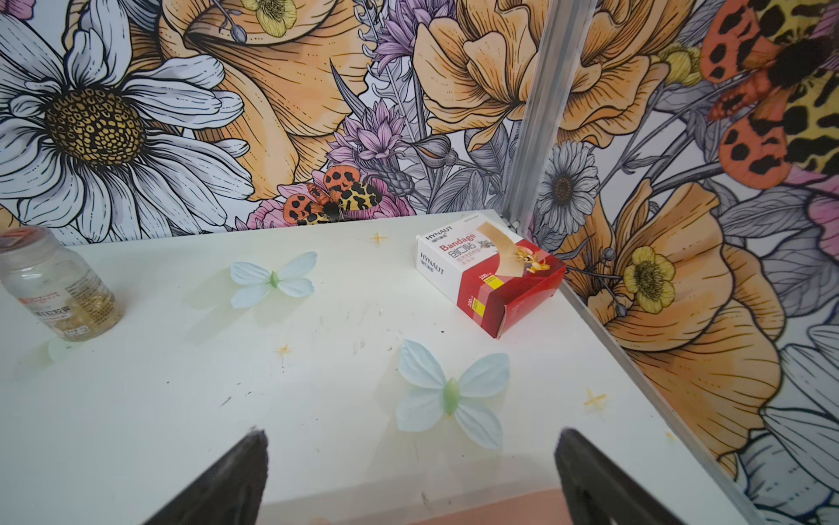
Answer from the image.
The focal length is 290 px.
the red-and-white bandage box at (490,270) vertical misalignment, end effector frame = 4.4 centimetres down
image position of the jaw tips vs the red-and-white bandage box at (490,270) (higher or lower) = lower
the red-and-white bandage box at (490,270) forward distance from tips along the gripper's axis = 20.9 centimetres
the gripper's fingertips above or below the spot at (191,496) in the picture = above
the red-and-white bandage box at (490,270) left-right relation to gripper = right
